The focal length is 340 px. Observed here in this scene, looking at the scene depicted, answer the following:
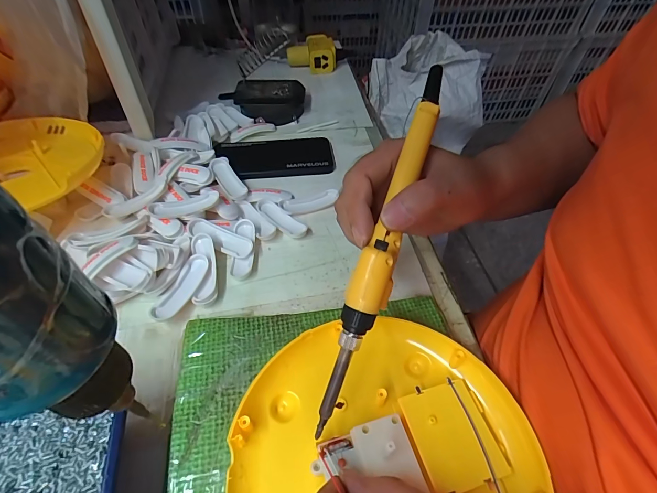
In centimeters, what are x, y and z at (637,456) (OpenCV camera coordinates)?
(16.8, 11.4, 18.7)

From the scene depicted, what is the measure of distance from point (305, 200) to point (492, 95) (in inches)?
69.08

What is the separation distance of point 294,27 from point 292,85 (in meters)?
0.256

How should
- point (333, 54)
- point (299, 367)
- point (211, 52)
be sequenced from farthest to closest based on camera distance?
point (211, 52), point (333, 54), point (299, 367)

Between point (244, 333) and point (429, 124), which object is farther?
point (244, 333)

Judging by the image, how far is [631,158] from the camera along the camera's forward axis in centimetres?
20.4

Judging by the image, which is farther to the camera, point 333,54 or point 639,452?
point 333,54

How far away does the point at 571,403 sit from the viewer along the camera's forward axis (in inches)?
8.52

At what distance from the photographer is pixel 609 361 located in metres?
0.204

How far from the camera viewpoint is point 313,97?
0.595m

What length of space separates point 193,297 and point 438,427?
0.739ft

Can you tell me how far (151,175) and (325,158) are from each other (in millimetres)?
212

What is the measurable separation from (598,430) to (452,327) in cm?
12.1

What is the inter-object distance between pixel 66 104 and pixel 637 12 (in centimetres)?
227.0

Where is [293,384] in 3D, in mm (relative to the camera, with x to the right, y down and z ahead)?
(-25, 99, 246)

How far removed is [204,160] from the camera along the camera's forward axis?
1.387ft

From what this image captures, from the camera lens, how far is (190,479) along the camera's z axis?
218 mm

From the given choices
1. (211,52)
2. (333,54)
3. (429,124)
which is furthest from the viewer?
(211,52)

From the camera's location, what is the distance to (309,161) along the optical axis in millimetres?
443

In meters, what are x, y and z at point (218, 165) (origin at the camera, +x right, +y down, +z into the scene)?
(-0.134, -0.098, 0.416)

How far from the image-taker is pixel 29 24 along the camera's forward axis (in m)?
0.338

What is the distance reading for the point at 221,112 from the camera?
532mm
